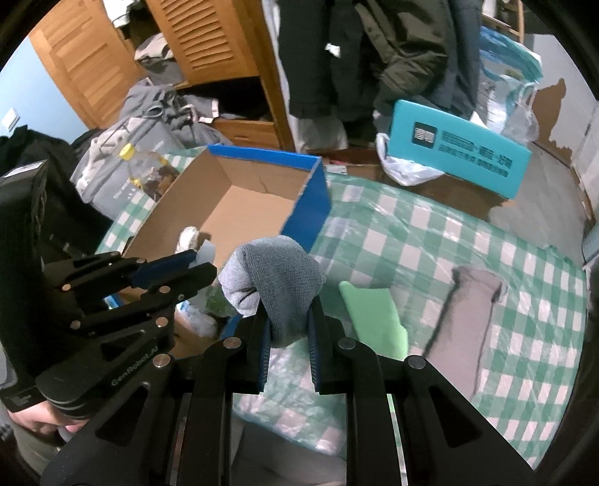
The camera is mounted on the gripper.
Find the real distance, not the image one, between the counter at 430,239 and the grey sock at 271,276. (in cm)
30.7
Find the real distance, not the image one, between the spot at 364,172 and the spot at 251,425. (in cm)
71.4
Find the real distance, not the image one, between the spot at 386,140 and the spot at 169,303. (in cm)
53.7
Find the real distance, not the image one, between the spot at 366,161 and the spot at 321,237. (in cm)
52.8
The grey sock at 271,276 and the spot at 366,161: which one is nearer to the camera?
grey sock at 271,276
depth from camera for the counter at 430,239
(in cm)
31.1
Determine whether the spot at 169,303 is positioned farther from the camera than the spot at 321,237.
No
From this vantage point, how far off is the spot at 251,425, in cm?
23.6
